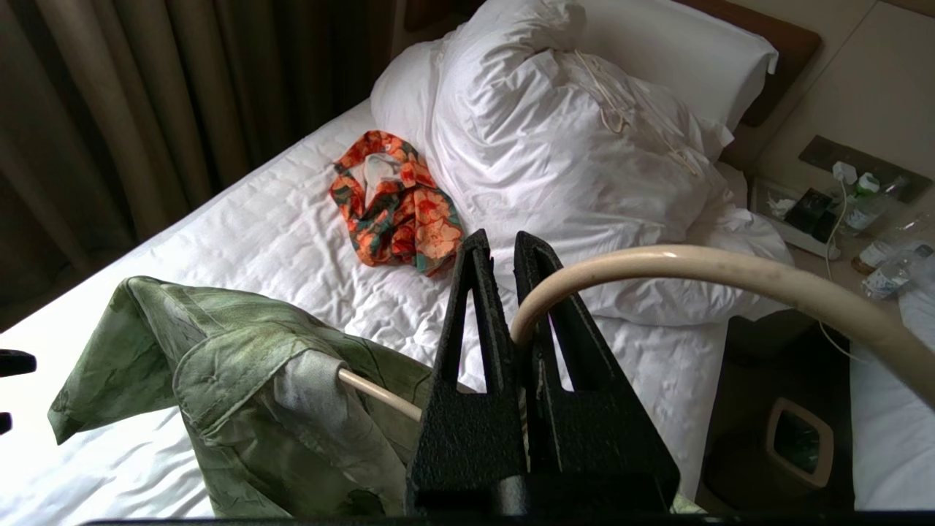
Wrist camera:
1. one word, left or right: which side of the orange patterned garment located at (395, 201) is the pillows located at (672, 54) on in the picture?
Right
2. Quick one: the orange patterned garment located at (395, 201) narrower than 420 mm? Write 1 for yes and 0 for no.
1
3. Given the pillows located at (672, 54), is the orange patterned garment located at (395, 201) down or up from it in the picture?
Down
